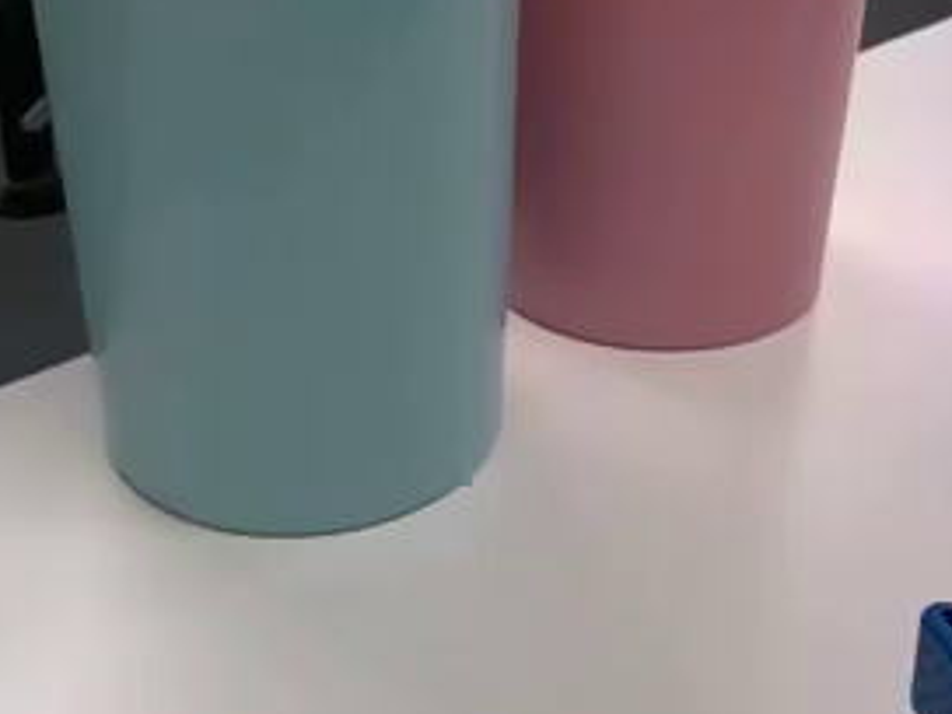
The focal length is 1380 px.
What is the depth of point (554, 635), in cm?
42.2
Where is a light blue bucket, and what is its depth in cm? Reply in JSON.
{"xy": [281, 162], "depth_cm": 39.5}
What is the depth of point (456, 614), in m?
0.431
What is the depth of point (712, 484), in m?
0.486
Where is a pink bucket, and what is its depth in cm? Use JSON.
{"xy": [680, 33], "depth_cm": 49.2}
